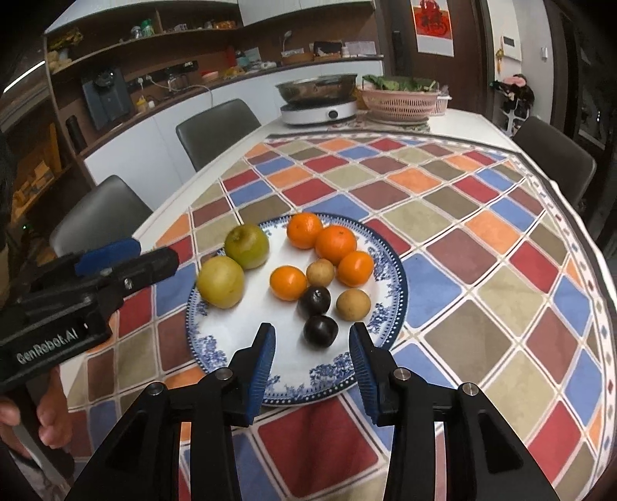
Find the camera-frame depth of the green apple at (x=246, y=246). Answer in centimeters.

23.0 cm

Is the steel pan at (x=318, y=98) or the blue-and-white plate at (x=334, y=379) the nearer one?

the blue-and-white plate

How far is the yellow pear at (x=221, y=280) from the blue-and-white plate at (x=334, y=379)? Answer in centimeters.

12.6 cm

